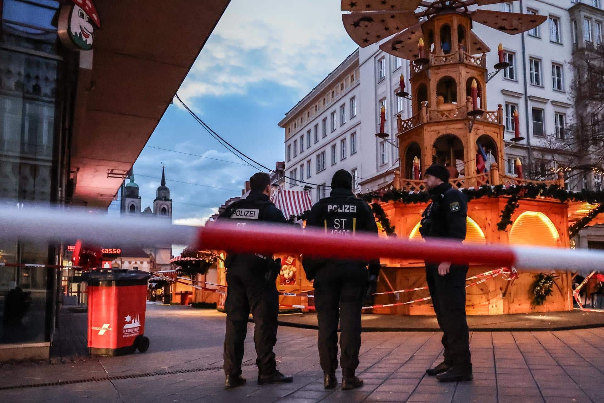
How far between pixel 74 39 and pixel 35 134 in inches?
57.5

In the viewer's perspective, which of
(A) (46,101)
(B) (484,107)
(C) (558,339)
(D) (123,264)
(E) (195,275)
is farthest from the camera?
(D) (123,264)

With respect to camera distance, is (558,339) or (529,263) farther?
(558,339)

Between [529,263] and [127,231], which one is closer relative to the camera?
[127,231]

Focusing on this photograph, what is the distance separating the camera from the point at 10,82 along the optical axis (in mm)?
7137

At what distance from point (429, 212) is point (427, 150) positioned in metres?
10.6

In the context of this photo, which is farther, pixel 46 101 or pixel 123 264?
pixel 123 264

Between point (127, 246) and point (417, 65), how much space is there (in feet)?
52.6

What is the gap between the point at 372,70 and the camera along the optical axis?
4119 cm

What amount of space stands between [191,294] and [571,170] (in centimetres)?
2078

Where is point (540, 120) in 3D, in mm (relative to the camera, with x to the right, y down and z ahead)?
(15984, -5426, 35625)

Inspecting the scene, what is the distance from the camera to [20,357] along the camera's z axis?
691cm

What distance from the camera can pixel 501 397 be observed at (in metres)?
4.47

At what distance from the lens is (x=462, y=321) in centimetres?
537

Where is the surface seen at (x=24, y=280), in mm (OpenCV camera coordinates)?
(-3740, 1070, 7164)

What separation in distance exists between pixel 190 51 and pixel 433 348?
6435 mm

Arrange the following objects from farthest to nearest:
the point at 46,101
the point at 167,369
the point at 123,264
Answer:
the point at 123,264, the point at 46,101, the point at 167,369

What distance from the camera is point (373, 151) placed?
40312 millimetres

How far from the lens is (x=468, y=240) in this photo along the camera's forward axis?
14984 millimetres

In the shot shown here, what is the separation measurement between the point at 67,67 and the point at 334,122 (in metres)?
41.6

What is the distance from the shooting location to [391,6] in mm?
16281

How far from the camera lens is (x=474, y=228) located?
48.7 ft

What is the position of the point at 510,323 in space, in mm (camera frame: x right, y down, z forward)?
(4501, 2636, 11469)
